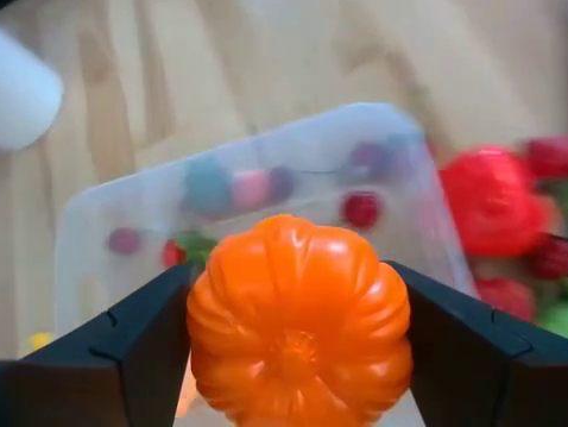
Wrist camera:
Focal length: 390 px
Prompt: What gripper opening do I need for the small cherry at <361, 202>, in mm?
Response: 22 mm

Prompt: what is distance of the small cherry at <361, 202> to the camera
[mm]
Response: 224 mm

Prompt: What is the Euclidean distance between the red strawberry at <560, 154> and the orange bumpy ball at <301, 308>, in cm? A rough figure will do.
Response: 19 cm

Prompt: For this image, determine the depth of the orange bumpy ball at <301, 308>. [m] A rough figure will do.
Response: 0.08 m

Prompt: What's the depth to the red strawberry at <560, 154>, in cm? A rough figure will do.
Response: 19 cm

